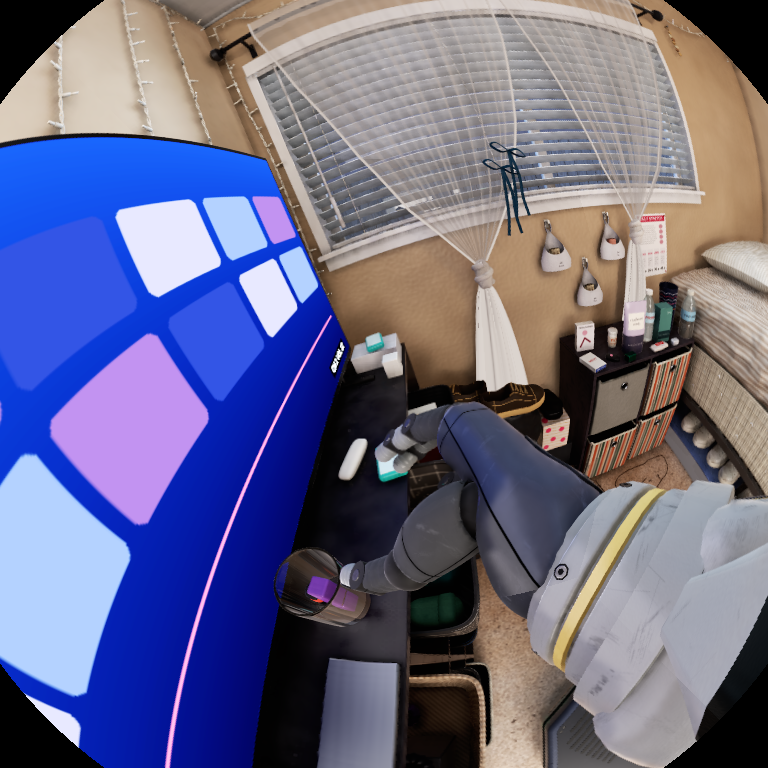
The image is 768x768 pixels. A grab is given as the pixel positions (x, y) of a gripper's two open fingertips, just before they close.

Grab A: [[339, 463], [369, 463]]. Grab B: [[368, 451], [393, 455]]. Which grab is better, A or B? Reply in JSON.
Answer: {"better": "A", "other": "misses"}

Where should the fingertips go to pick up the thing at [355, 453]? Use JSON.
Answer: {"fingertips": [[337, 463], [371, 463]]}

